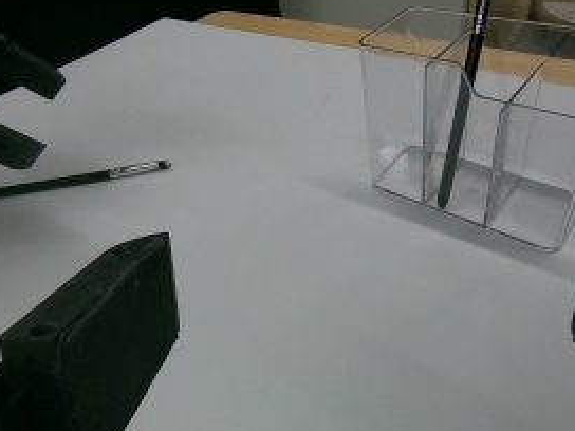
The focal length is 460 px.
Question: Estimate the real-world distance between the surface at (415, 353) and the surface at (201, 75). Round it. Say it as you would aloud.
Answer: thirty-nine centimetres

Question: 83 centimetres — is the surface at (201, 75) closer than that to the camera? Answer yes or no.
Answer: yes

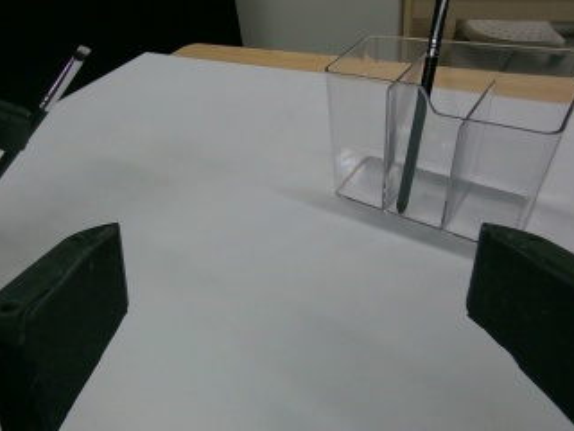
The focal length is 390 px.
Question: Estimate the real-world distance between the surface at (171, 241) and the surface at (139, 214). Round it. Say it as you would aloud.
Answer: five centimetres

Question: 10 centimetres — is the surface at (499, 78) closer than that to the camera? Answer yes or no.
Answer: no

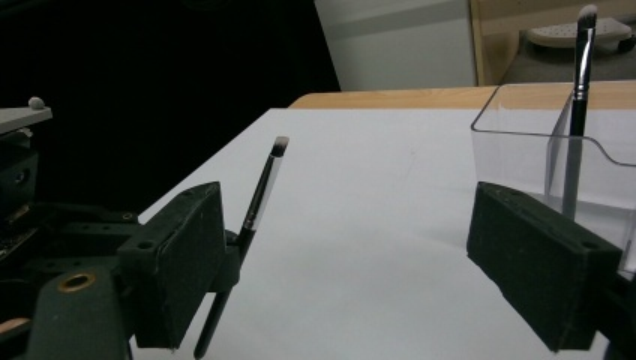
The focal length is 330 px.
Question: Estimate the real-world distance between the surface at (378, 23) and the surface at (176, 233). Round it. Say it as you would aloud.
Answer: one hundred sixty-four centimetres

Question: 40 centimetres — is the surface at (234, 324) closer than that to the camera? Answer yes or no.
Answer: yes

